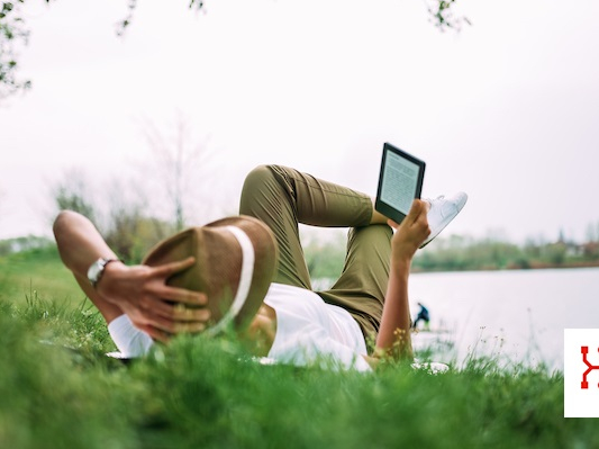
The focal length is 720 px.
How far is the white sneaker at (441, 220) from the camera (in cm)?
306.6
